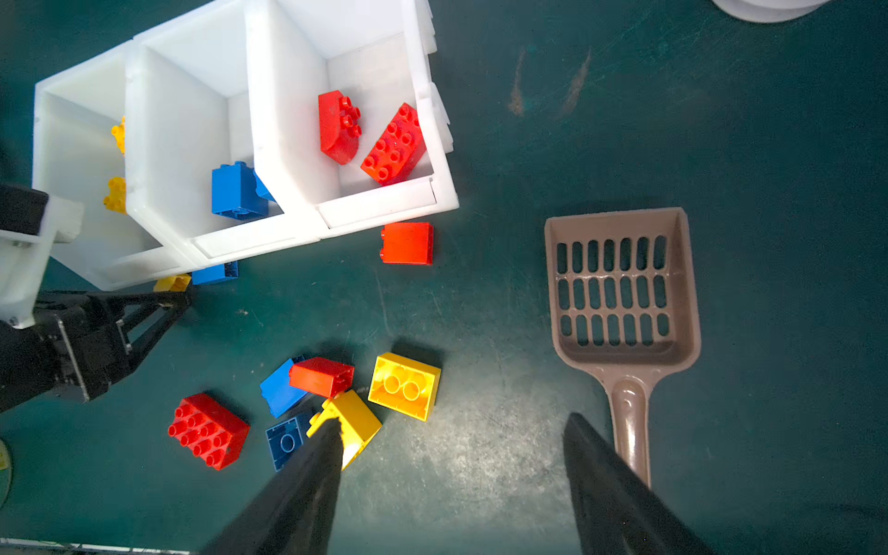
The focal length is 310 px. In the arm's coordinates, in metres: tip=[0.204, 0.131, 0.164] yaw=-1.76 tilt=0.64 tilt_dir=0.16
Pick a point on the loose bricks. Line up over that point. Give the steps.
Loose bricks: at (404, 384)
Spot straight below the gripper: (491, 353)
Gap right in the picture ≈ -0.064 m
Gap up in the picture ≈ -0.020 m
Picture right, in the arm's axes = (cos(yaw), sin(yaw)) = (cos(-1.76), sin(-1.76)) = (-0.188, -0.982)
Picture up, in the arm's axes = (-sin(yaw), cos(yaw)) = (0.982, -0.188)
Move = gap right × picture right + gap up × picture up = -0.064 × (-0.188, -0.982) + (-0.020) × (0.982, -0.188) = (-0.008, 0.067) m
New position = tip + move = (0.204, 0.131) + (-0.008, 0.067) = (0.196, 0.198) m
Length of the move = √((-0.008)² + 0.067²) = 0.067 m
Lined up before the move (within 0.02 m)? 0.067 ≥ 0.02, so no
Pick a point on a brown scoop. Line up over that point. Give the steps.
Brown scoop: at (620, 289)
Spot straight below the gripper: (491, 353)
Gap right in the picture ≈ 0.094 m
Gap up in the picture ≈ 0.046 m
Picture right, in the arm's axes = (cos(yaw), sin(yaw)) = (cos(-1.76), sin(-1.76)) = (-0.188, -0.982)
Picture up, in the arm's axes = (-sin(yaw), cos(yaw)) = (0.982, -0.188)
Move = gap right × picture right + gap up × picture up = 0.094 × (-0.188, -0.982) + 0.046 × (0.982, -0.188) = (0.027, -0.101) m
New position = tip + move = (0.204, 0.131) + (0.027, -0.101) = (0.231, 0.030) m
Length of the move = √(0.027² + (-0.101)²) = 0.105 m
Lined up before the move (within 0.02 m)? 0.105 ≥ 0.02, so no
